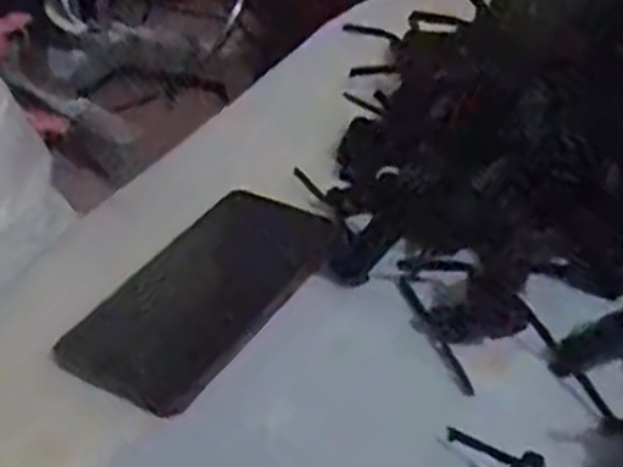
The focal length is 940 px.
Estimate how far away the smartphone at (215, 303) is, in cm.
50.4
